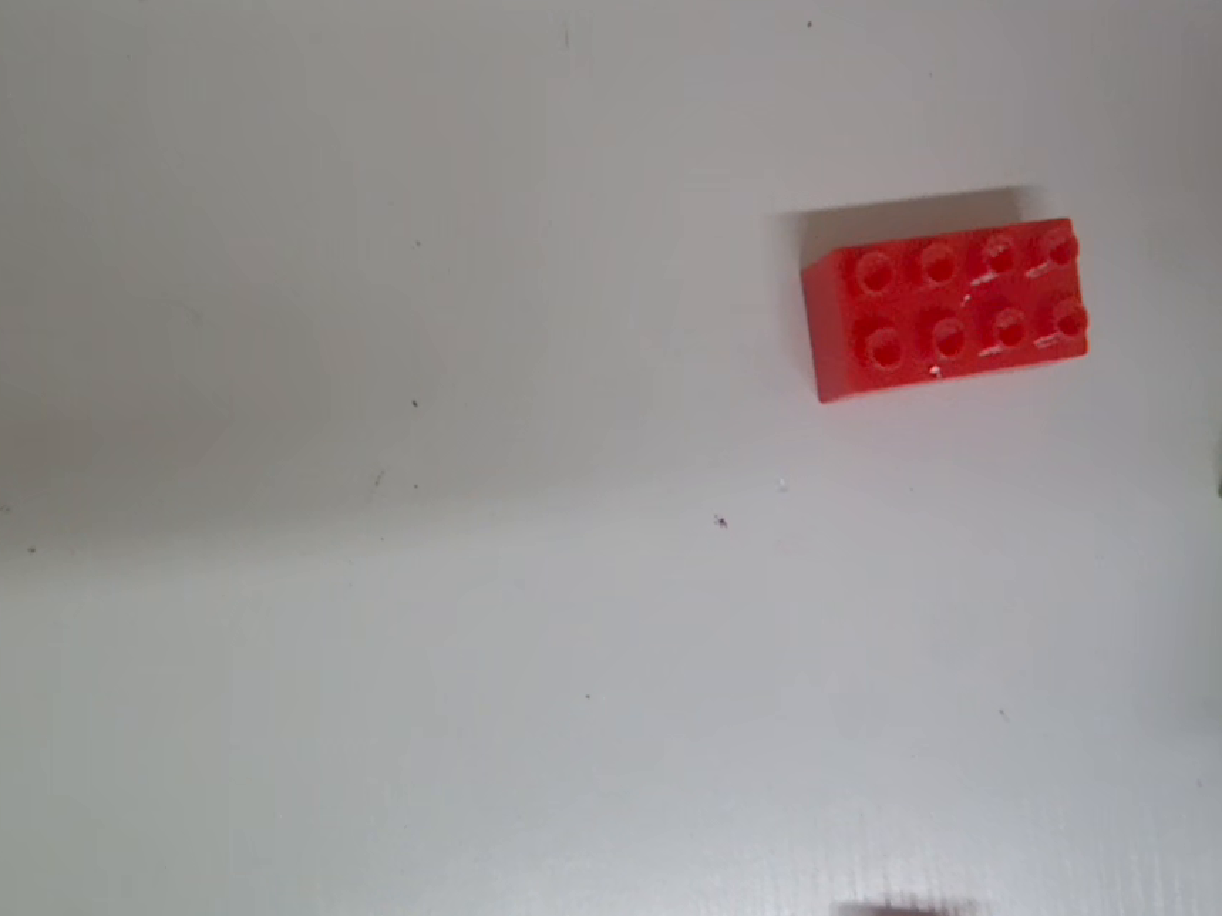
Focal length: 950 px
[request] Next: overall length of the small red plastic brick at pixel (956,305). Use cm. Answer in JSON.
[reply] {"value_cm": 6.8}
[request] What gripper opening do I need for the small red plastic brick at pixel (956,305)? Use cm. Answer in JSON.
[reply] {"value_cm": 3.1}
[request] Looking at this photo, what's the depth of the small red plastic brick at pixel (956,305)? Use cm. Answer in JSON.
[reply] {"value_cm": 22.7}
